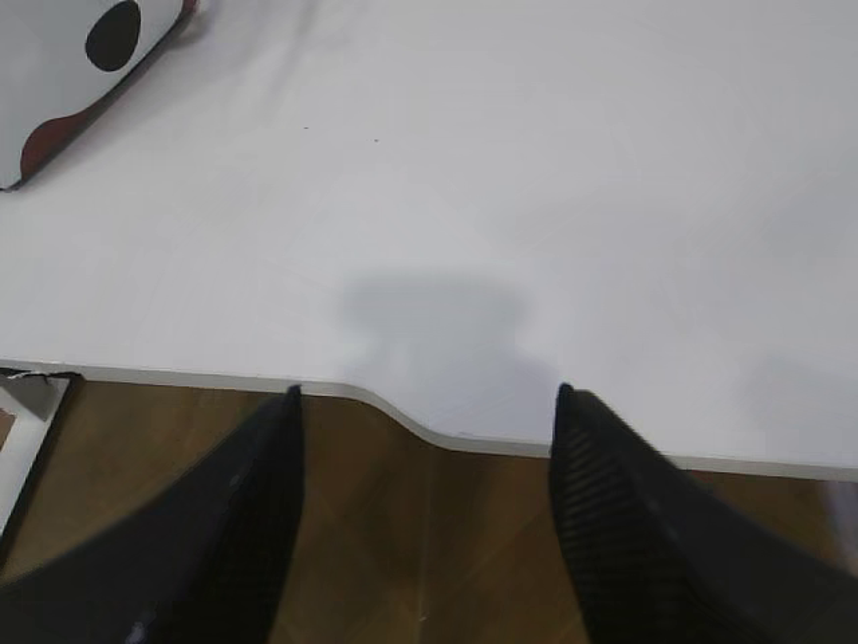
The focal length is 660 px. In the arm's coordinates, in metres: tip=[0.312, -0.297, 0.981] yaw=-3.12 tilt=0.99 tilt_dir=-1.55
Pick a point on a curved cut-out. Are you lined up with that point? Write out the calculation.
Curved cut-out: at (114, 36)
Going straight down, the gripper lands at: (419, 595)
Error right in the picture ≈ -0.192 m
Error up in the picture ≈ 0.330 m
Picture right, in the arm's axes = (cos(yaw), sin(yaw)) = (cos(-3.12), sin(-3.12)) = (-1.000, -0.022)
Picture up, in the arm's axes = (-sin(yaw), cos(yaw)) = (0.022, -1.000)
Move = error right · picture right + error up · picture up = -0.192 · (-1.000, -0.022) + 0.330 · (0.022, -1.000) = (0.199, -0.326) m
Target = tip + move = (0.312, -0.297) + (0.199, -0.326) = (0.511, -0.623) m
Length of the move = √(0.199² + (-0.326)²) = 0.382 m
Lined up (within 0.02 m)? 0.382 ≥ 0.02, so no
